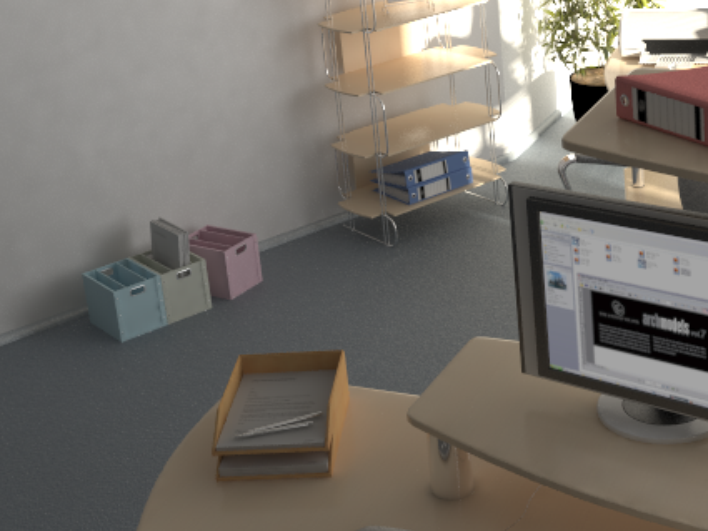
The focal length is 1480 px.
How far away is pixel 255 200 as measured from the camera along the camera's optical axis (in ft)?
19.3

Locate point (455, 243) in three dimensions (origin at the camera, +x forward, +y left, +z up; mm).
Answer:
(5783, -398, 85)

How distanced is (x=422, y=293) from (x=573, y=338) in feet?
9.04

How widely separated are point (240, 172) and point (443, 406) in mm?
3152

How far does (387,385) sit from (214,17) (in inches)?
64.8

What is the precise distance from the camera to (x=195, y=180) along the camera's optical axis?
224 inches

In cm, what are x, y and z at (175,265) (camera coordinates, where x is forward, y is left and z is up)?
(539, 64, 0)

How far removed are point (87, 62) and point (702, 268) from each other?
11.0 feet

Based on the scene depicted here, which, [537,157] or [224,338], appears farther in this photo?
[537,157]

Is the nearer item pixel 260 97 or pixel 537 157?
pixel 260 97

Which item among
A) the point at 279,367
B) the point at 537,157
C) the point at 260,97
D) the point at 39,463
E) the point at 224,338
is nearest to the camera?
the point at 279,367

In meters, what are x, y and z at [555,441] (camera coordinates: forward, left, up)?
(2.61, -0.35, -0.31)

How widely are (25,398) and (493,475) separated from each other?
2519 millimetres

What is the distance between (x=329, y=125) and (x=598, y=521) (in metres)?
3.53

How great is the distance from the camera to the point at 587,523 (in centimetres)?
266

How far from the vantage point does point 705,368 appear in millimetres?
2478

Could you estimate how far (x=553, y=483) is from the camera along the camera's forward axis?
2501mm

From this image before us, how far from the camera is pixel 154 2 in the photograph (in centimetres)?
537

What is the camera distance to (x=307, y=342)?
5.13 m

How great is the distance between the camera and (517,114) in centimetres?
666

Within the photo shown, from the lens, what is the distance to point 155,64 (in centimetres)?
545

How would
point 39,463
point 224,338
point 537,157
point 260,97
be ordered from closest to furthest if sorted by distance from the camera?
point 39,463 < point 224,338 < point 260,97 < point 537,157

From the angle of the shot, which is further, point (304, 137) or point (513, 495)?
point (304, 137)
